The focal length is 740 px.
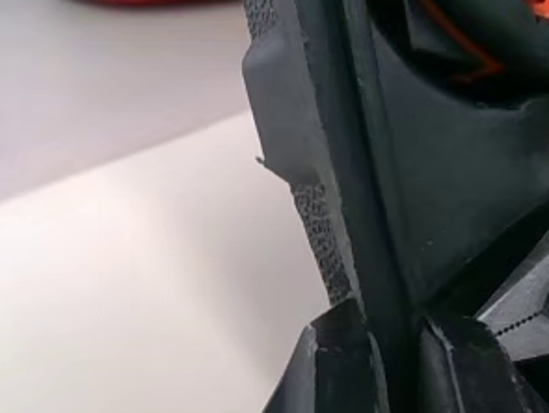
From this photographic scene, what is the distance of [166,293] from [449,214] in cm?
9.6

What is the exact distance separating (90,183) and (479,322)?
156mm

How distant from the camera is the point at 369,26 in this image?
8.5 cm

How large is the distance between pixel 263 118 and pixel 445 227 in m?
0.029

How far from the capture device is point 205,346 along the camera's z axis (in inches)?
6.51

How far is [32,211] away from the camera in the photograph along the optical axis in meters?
0.214

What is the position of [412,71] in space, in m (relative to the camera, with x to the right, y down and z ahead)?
(0.018, -0.017, 0.096)

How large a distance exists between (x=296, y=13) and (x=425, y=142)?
0.086ft

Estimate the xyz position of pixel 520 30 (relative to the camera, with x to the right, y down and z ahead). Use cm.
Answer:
(3.0, -2.2, 9.1)

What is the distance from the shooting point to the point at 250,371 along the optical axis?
0.159 meters

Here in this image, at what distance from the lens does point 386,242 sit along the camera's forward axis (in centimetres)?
8.9

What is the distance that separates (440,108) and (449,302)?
2.6 cm

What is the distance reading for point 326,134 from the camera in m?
0.085

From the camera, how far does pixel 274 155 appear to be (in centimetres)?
10.1

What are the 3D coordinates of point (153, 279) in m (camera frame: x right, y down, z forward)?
(-0.030, 0.019, 0.184)

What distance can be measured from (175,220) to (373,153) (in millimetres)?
123

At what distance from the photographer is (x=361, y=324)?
0.087m

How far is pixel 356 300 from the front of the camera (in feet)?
0.301
